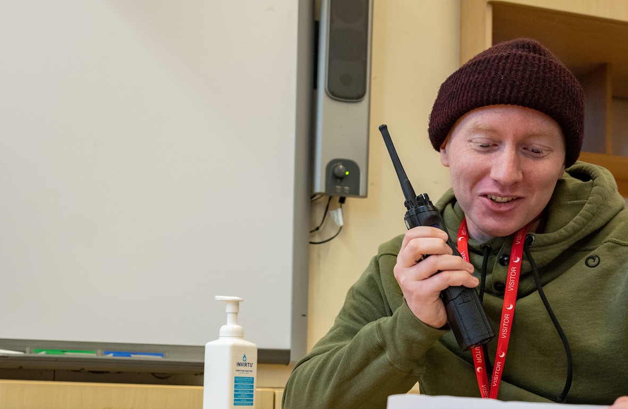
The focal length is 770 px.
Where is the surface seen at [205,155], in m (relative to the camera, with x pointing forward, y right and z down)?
(2.09, -0.30, -0.13)

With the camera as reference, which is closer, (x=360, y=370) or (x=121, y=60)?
(x=360, y=370)

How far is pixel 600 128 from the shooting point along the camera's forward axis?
2507mm

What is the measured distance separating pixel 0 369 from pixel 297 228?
856 millimetres

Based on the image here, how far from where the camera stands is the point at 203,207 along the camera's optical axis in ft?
6.77

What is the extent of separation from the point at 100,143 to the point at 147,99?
0.18 meters

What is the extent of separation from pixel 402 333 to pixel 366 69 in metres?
1.36

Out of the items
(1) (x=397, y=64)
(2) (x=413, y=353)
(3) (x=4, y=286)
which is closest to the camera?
(2) (x=413, y=353)

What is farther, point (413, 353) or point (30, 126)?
point (30, 126)

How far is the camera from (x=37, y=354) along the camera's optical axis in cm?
181

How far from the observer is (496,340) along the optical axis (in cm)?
111

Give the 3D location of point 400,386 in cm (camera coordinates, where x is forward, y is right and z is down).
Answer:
(103, 12, 25)

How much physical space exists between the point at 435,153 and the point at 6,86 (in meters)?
1.22

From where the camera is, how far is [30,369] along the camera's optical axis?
1.87m

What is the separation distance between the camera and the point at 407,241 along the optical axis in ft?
3.08

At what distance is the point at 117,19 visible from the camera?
2.07 metres

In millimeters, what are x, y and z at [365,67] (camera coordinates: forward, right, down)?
(2202, 143, -386)

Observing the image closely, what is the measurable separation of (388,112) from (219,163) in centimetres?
55

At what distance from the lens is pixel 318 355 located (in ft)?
3.73

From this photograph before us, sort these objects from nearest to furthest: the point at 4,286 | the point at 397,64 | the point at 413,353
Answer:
the point at 413,353 → the point at 4,286 → the point at 397,64

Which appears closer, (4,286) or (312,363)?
(312,363)

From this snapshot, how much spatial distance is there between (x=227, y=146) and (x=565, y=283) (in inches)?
47.2

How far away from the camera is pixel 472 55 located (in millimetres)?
2328
